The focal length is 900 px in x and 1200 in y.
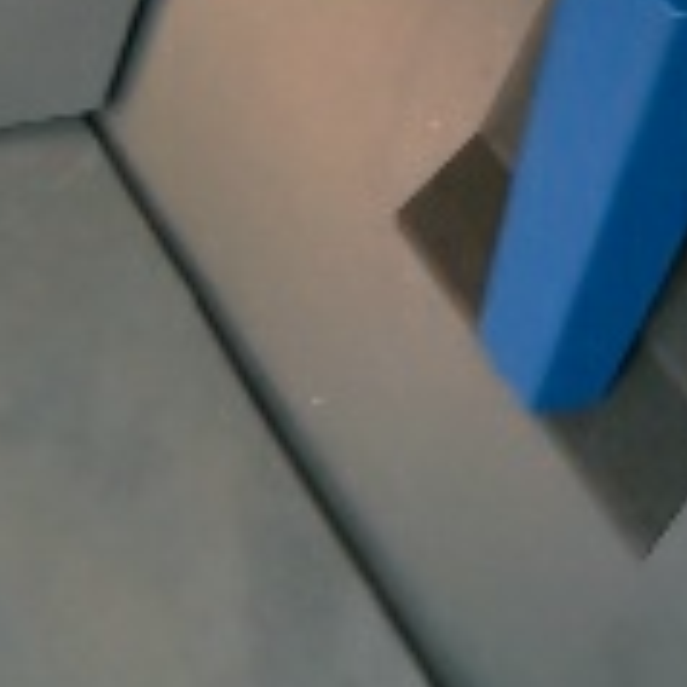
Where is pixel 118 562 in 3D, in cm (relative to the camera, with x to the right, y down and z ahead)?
(-9.3, 6.8, 41.1)

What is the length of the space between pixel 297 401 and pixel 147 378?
0.070 meters

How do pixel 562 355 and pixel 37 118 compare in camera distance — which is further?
pixel 37 118

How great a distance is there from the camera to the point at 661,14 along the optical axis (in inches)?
6.06

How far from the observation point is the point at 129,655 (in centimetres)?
40.1

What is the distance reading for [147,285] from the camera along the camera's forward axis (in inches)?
17.48

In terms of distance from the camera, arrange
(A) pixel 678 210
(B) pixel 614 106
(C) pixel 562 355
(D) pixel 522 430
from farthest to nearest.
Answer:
1. (D) pixel 522 430
2. (C) pixel 562 355
3. (A) pixel 678 210
4. (B) pixel 614 106

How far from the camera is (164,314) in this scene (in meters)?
0.439

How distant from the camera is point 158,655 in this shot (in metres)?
0.399

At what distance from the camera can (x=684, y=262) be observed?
0.281 metres

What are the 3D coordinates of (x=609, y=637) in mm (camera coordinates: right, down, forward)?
(98, 81, 332)

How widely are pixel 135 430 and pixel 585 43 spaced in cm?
29.5

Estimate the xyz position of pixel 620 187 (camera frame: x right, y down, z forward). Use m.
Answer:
(0.061, -0.026, 0.193)

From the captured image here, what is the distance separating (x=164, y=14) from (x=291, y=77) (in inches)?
3.24

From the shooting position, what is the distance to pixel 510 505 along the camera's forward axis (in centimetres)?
35.0

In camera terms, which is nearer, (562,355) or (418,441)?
(562,355)

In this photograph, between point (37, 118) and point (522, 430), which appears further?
point (37, 118)

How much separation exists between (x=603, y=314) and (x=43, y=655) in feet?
0.894

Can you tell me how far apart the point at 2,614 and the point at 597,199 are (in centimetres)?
31.1

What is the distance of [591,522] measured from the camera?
328mm

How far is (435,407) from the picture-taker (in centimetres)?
36.6

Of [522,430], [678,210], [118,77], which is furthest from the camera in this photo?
[118,77]

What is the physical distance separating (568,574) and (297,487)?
4.94 inches
